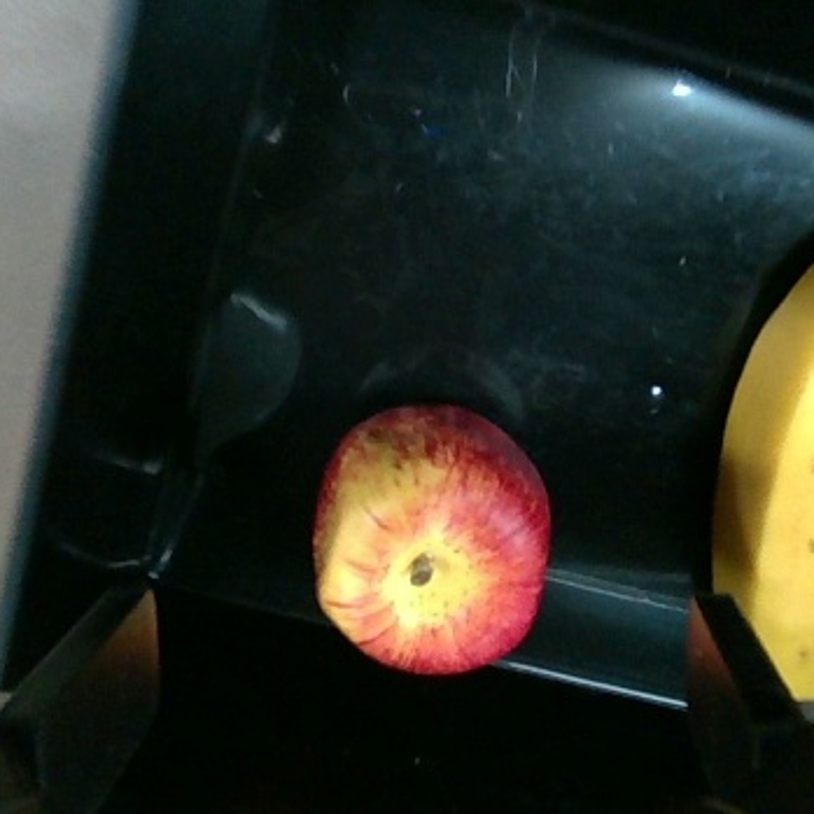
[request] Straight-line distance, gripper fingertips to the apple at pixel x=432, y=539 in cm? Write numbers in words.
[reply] eight centimetres
